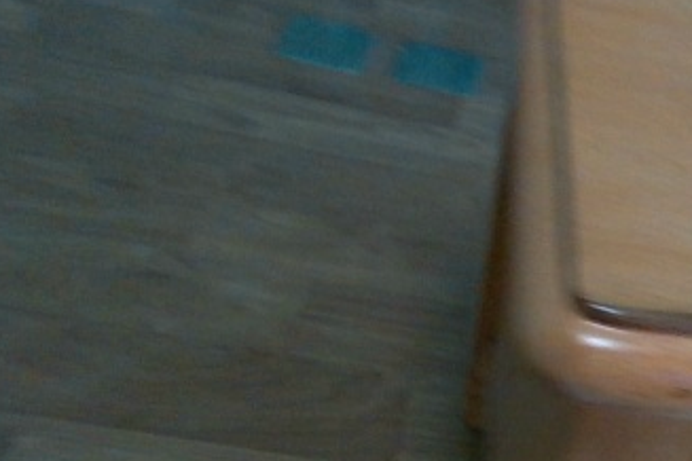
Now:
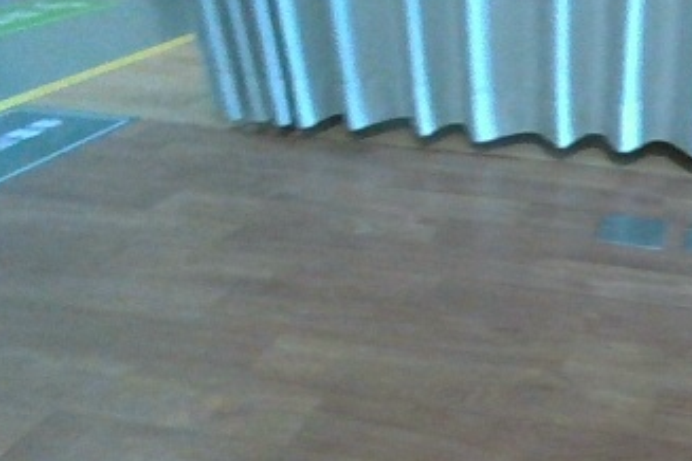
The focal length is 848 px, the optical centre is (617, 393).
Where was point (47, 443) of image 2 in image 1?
out of view
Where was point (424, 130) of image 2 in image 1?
out of view
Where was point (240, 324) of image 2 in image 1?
out of view
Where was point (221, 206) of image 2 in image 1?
out of view
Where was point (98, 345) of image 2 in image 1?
out of view
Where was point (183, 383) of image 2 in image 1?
out of view
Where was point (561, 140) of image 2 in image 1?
out of view
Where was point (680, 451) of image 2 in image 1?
[323, 374]
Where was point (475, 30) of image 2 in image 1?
out of view
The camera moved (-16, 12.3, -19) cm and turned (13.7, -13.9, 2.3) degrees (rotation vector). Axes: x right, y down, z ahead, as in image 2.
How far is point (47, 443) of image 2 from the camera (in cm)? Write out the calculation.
Match in image 1: out of view, so can't triangulate
Estimated depth ~ 101.5 cm
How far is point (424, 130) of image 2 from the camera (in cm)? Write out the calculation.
Match in image 1: out of view, so can't triangulate
Estimated depth ~ 198.6 cm
